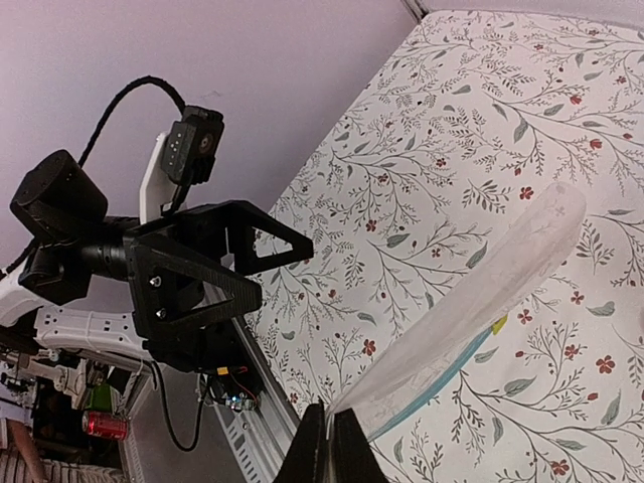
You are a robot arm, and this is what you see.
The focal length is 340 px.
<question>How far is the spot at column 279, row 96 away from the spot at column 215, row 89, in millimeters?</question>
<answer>About 123 mm, straight-line.</answer>
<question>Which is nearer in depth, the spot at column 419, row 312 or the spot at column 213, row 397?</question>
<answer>Closer: the spot at column 419, row 312</answer>
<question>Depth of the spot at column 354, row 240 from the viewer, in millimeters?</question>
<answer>Estimated at 468 mm.</answer>
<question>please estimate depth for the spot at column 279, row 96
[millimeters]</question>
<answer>605 mm from the camera.</answer>
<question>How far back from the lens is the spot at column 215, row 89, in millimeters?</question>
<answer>541 mm or so.</answer>
